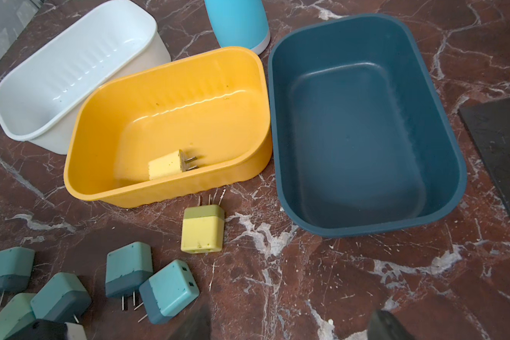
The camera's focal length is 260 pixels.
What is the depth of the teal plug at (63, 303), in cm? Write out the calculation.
True size ≈ 5.1 cm
Edge pixels: (44, 285), (78, 317)
Size in the image = √((78 - 44)² + (317 - 285)²) = 47 px
Depth = focal length × true size / size in the image = 260 × 5.1 / 47 = 28.2 cm
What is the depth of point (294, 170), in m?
0.31
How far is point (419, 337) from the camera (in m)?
0.23
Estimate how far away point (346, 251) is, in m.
0.27
